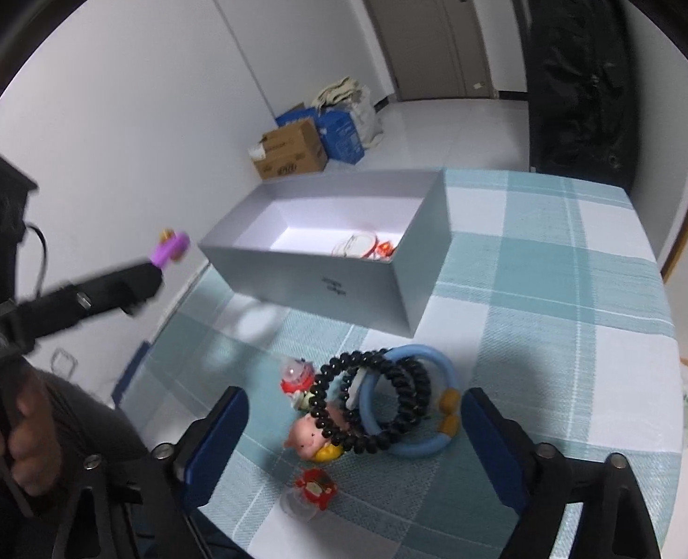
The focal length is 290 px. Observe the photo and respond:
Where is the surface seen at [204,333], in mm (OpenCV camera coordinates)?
(-128, 46, 239)

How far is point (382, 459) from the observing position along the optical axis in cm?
12.3

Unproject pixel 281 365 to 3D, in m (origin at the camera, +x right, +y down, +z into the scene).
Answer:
(-0.043, 0.058, 0.188)

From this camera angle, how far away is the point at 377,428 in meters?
0.123

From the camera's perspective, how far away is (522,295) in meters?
0.160

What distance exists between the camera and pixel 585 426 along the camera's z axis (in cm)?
9.1

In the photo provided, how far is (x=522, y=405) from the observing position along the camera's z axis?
0.378 feet

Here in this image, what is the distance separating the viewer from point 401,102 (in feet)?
7.095

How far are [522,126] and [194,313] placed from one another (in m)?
1.836

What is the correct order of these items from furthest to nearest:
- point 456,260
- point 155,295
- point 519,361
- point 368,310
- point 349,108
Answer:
point 349,108 → point 456,260 → point 368,310 → point 519,361 → point 155,295

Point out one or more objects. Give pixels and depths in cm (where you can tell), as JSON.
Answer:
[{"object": "box", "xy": [331, 284], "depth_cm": 16.6}, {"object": "black bead bracelet", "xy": [324, 401]}, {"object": "black coil band", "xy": [417, 378]}, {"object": "pink pig charm", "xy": [307, 436], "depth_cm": 12.5}, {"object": "blue ring bracelet", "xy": [410, 448]}, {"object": "teal checked tablecloth", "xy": [560, 312], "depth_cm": 14.0}]

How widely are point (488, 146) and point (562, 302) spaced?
4.521 ft

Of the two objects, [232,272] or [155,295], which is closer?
[155,295]

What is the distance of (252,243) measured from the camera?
27.6 cm

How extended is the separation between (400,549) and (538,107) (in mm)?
552

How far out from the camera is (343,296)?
0.168 metres

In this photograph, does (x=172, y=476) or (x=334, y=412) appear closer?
(x=172, y=476)

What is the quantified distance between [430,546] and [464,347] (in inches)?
4.36
